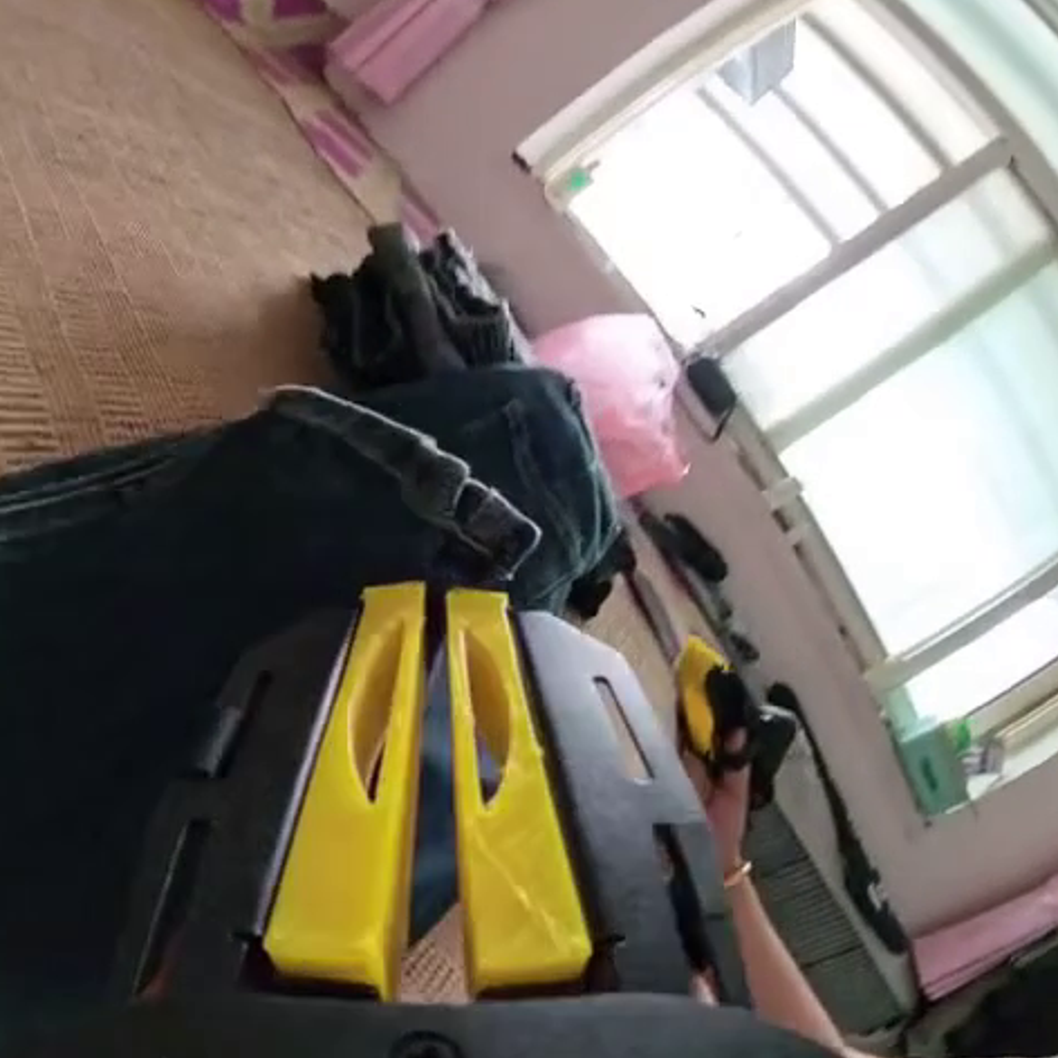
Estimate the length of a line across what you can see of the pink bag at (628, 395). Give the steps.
True size ~ 38.4 cm
Edge pixels: (582, 319), (680, 478)
Apparent size = sqrt((680 - 582)**2 + (478 - 319)**2) = 187 px
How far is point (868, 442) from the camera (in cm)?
161.6
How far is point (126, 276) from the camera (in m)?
0.439
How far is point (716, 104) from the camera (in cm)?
156.8
